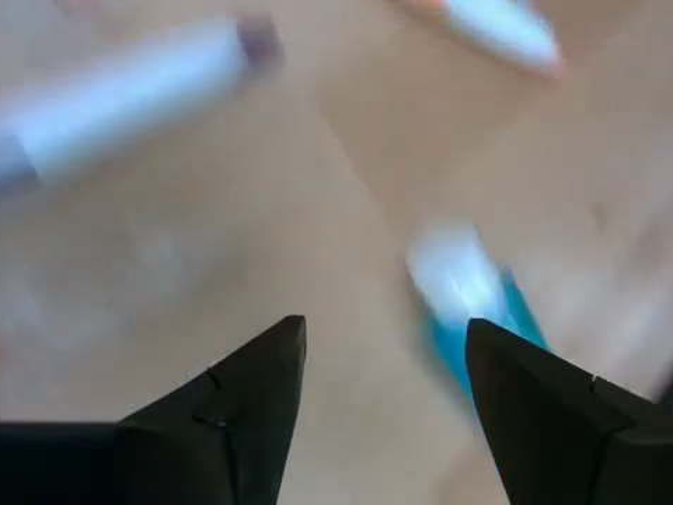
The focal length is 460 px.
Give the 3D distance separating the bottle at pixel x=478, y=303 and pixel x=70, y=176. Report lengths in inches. 5.3 inches
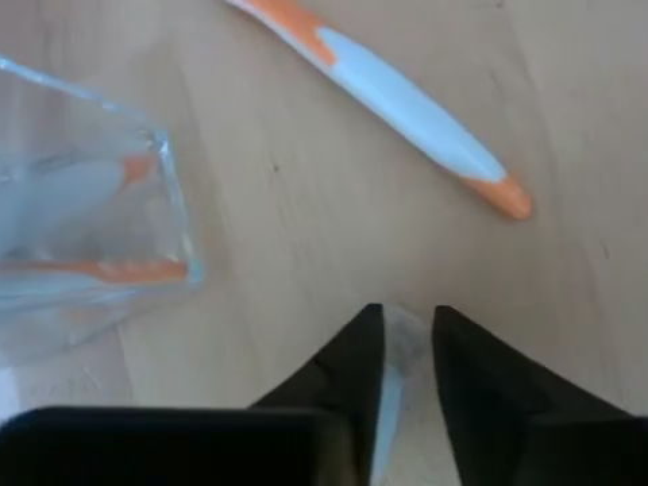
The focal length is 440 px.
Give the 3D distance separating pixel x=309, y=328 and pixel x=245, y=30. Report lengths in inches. 3.5 inches
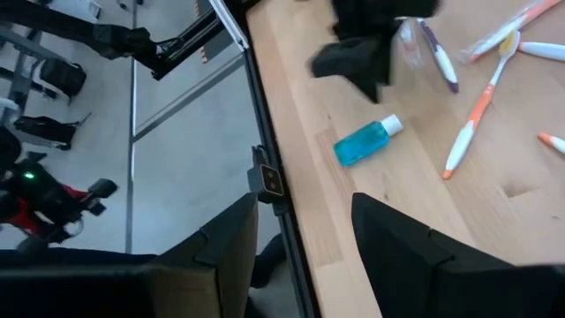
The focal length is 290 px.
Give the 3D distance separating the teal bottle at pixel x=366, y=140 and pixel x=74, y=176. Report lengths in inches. 125.5 inches
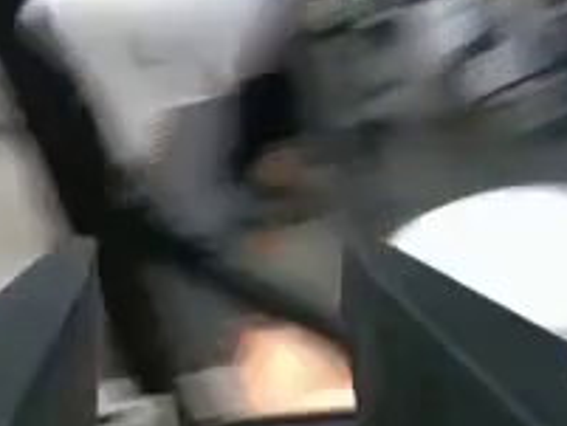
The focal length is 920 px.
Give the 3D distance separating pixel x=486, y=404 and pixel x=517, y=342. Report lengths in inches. 0.3 inches
